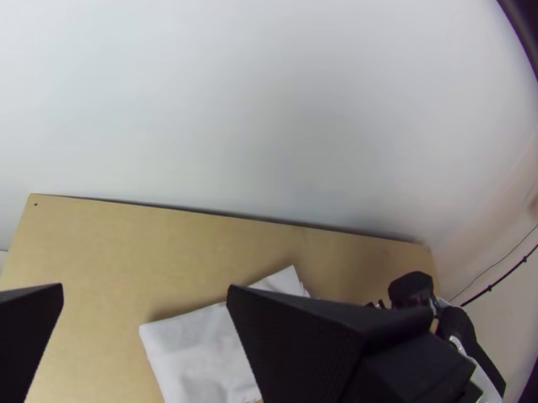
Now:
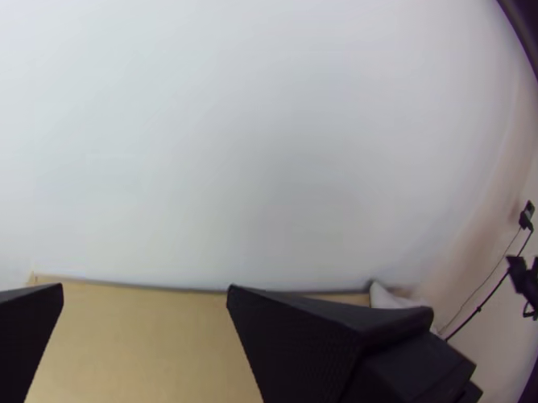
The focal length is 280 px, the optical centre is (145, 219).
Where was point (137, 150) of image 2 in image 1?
[146, 43]
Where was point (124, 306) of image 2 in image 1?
[131, 228]
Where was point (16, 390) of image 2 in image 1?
on the gripper
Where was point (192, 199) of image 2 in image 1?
[213, 105]
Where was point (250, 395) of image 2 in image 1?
hidden
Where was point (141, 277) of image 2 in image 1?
[151, 195]
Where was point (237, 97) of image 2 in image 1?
out of view
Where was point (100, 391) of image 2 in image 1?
[101, 328]
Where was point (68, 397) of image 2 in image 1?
[65, 335]
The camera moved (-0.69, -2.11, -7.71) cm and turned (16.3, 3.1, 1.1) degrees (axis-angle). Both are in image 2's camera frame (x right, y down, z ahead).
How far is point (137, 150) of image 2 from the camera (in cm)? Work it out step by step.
Same point in image 1: (146, 43)
Lens distortion: too large to triangulate
Depth ≈ 42.4 cm
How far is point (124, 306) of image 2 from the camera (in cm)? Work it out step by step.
Same point in image 1: (131, 228)
Lens distortion: small
Without the rotation = (131, 228) rotated by (-16.3, -3.1, -1.1) degrees = (116, 311)
Parallax in x = 116 - 124 = -8 px, too small to triangulate
Depth ≈ 58.9 cm
